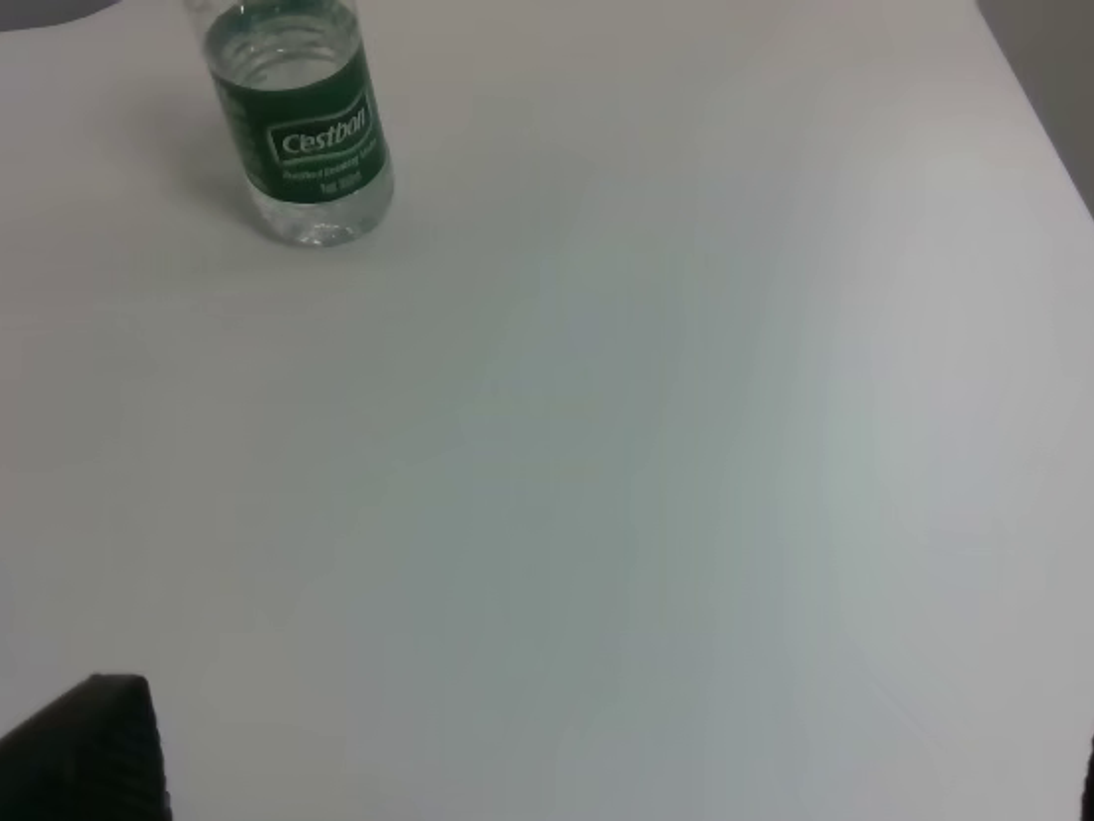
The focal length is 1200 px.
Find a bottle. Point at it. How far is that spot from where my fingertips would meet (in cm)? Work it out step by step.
Where the fingertips would meet: pixel (628, 775), depth ≈ 12.0 cm
Bottle: pixel (305, 129), depth ≈ 44.2 cm
Forward = object depth - fingertip depth = 44.2 - 12.0 = 32.2 cm
Right of the fingertips ≈ -11.1 cm
Down from the fingertips ≈ -15.6 cm
Straight-line distance = √(forward² + right² + down²) = √(32.2² + (-11.1)² + (-15.6)²) = 37.5 cm
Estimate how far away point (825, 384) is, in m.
0.455
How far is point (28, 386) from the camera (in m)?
0.428
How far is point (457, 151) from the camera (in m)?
0.524
